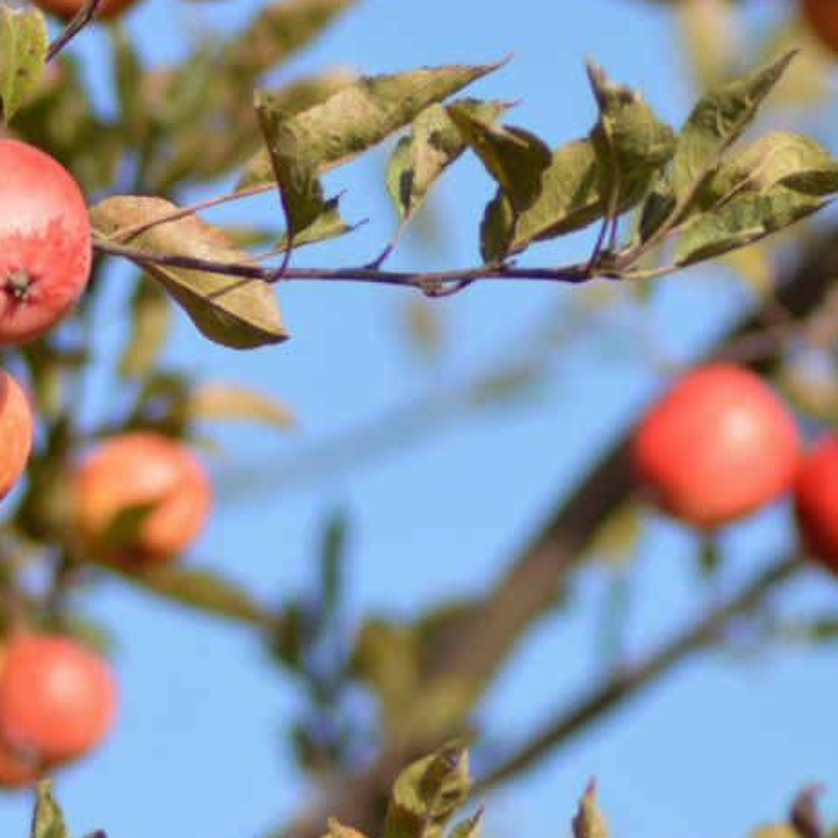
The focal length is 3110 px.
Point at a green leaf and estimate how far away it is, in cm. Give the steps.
Pixel: (194, 288)
Endpoints: (111, 198), (283, 341)
Size in pixels = √((283 - 111)² + (341 - 198)²) = 224 px
Actual size ≈ 4.9 cm
Depth = focal length · actual size / size in pixels = 3110 · 4.9 / 224 = 68.0 cm
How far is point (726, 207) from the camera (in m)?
0.684
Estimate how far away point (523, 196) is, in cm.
68.0
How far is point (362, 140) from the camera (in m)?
0.681
